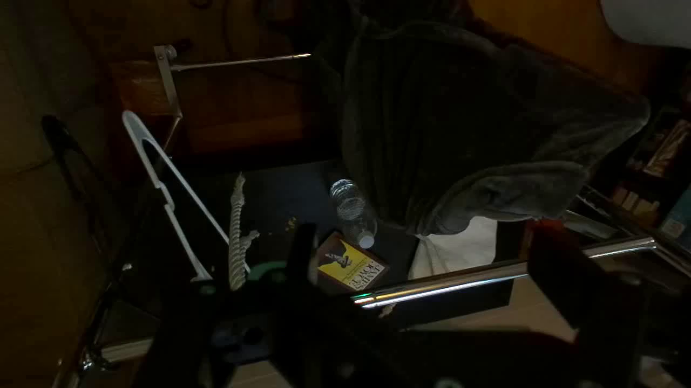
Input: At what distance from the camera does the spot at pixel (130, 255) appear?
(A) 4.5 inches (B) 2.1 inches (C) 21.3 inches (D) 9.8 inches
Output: C
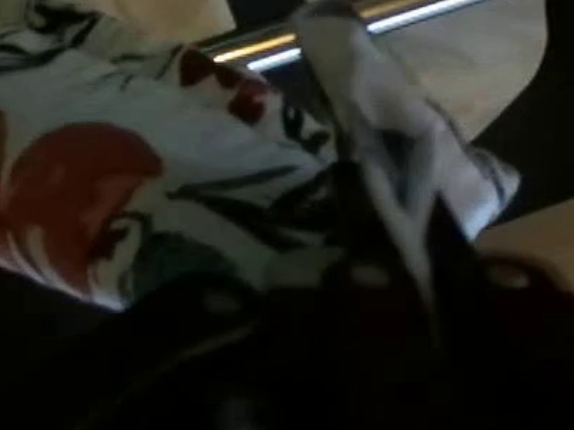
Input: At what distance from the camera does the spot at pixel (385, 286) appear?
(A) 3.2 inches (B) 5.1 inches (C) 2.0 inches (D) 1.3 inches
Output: B
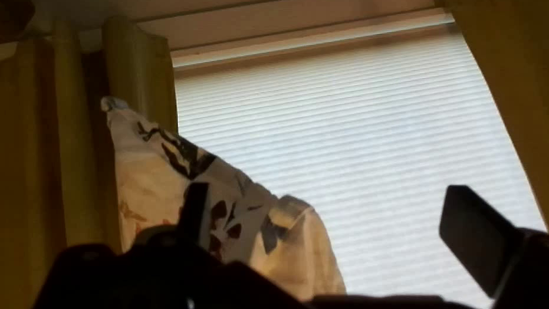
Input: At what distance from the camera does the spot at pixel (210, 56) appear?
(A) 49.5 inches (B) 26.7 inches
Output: A
